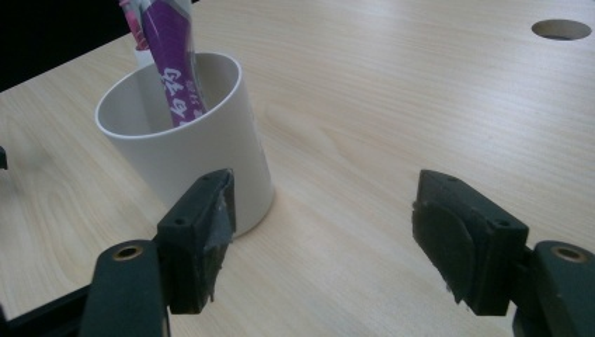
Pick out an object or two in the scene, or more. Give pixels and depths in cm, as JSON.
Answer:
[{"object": "cup", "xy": [188, 143], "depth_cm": 13.9}]

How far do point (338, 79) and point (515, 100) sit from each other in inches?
6.14

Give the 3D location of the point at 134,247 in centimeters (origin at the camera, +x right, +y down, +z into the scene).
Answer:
(-3.5, 1.7, 6.5)

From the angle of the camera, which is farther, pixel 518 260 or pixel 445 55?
pixel 445 55

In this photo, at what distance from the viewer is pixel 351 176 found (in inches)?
8.82

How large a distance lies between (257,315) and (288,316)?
17 millimetres

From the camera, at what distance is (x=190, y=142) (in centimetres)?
13.8

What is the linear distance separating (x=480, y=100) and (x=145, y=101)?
260 millimetres

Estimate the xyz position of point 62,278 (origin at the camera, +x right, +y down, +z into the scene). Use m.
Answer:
(-0.156, 0.073, 0.201)

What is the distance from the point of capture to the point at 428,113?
258 mm

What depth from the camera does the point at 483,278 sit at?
0.070 meters

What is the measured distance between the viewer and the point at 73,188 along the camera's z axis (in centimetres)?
26.0

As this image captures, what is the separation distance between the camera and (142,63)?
18.9 centimetres

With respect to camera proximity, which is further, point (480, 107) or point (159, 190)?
point (480, 107)

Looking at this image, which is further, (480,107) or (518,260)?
(480,107)

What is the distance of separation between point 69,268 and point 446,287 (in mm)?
239

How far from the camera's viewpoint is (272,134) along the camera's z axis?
0.269 m

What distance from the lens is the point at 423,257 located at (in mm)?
175
